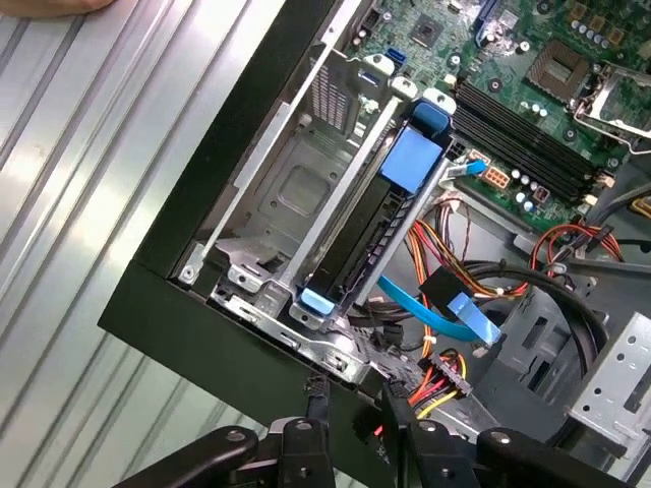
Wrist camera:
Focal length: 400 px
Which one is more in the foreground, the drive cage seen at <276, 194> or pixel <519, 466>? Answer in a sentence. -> Weighing the drive cage seen at <276, 194> against pixel <519, 466> for camera distance, the nearer is pixel <519, 466>.
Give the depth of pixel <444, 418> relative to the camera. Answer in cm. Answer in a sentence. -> From the lens, pixel <444, 418> is about 18.8 cm away.
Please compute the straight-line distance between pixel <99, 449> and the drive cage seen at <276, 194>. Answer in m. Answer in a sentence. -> The straight-line distance between pixel <99, 449> and the drive cage seen at <276, 194> is 0.280 m.
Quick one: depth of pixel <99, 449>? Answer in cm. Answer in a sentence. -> From the lens, pixel <99, 449> is about 35.9 cm away.
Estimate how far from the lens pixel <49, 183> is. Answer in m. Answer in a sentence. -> In camera coordinates, pixel <49, 183> has a depth of 0.347 m.
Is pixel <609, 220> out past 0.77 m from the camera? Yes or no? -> No.
